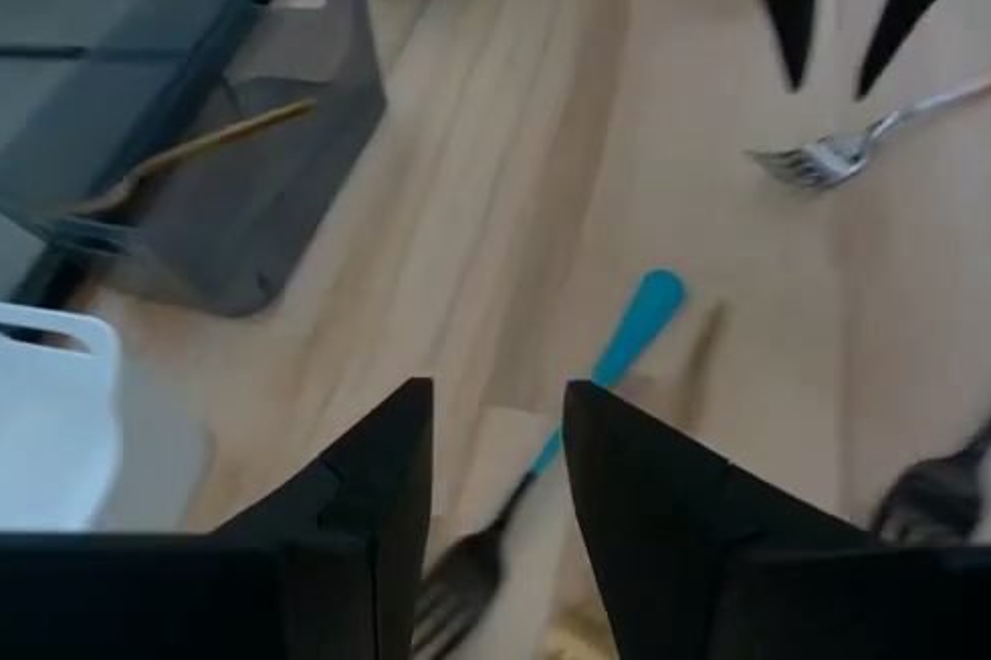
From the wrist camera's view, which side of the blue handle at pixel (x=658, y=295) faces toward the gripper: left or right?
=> Left
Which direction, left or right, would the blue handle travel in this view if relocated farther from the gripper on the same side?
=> Right
